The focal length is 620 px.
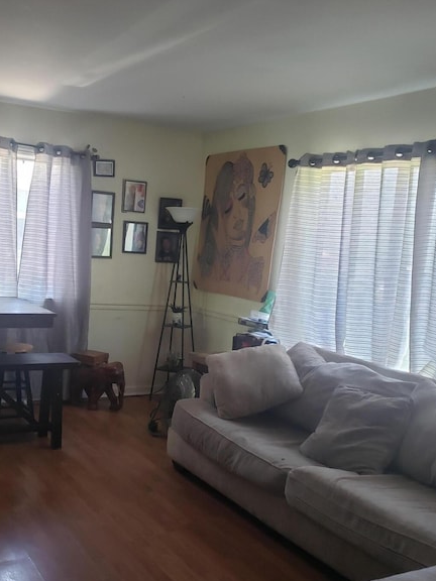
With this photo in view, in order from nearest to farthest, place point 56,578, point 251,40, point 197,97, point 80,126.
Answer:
point 56,578
point 251,40
point 197,97
point 80,126

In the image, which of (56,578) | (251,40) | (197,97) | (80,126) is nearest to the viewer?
(56,578)

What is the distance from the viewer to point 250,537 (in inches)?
121

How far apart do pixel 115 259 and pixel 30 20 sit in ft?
9.14

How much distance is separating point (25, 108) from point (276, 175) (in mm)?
2062

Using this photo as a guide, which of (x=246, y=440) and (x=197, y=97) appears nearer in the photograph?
(x=246, y=440)

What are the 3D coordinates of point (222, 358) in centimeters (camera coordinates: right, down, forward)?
(3, 41, 373)

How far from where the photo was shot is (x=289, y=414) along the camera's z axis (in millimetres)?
3662

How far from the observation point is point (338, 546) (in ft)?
8.57

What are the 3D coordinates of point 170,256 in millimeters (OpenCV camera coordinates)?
(-446, -309, 5719)

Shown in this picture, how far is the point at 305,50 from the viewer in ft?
10.2

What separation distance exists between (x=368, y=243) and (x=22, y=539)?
104 inches

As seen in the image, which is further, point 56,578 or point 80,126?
point 80,126

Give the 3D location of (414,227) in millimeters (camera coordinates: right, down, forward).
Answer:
(1111, -353, 3620)

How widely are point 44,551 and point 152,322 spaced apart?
10.3 ft

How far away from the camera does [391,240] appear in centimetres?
379

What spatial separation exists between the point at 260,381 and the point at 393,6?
2.02 m

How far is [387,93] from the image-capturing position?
386 centimetres

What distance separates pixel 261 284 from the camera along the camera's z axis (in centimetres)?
484

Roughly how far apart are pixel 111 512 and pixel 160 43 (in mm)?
2413

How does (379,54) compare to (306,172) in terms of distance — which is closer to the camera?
(379,54)

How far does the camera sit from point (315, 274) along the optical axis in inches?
169

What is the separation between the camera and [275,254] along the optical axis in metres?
4.76
